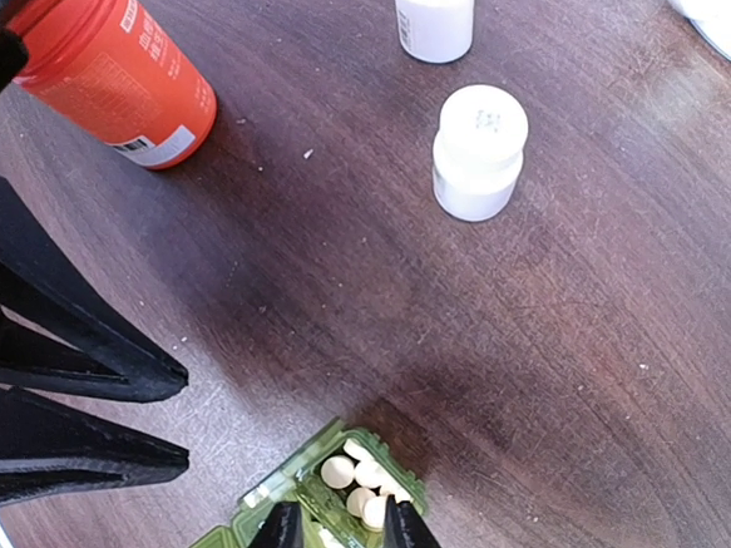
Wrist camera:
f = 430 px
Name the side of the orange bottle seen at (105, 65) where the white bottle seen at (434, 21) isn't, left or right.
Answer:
left
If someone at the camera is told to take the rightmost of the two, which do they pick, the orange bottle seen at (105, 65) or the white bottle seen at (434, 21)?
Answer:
the white bottle
